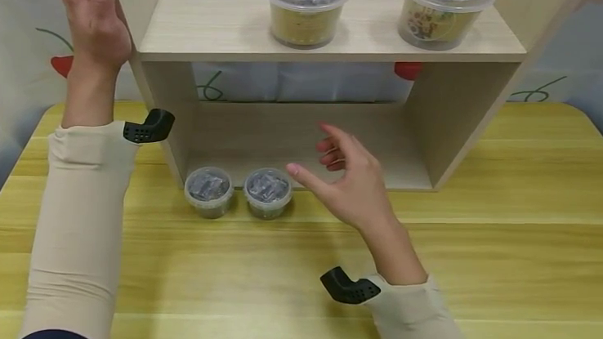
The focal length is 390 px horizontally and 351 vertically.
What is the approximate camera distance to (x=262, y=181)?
21.81 inches

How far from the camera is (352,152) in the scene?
0.428 meters

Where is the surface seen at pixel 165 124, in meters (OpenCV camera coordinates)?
(-0.140, -0.050, 0.386)

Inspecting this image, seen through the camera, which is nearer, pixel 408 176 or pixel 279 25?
pixel 279 25

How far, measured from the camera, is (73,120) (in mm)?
333

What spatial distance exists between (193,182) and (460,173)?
417 mm

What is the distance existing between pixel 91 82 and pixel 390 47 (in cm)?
29.1

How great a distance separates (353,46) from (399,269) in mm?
250

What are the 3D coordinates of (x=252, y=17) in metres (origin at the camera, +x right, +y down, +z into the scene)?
(-0.053, -0.186, 0.409)

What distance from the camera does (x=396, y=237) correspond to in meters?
0.419

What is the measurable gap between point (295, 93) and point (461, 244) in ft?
1.245

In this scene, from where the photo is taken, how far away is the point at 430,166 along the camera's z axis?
0.631 meters

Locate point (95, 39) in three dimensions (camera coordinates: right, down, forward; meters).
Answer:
(-0.176, -0.122, 0.306)

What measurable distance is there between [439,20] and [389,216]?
219 mm

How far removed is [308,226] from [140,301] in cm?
25.1

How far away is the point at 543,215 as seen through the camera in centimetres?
61.7

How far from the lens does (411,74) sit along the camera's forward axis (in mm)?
686

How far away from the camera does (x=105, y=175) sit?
1.128 ft

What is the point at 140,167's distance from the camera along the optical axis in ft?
2.016
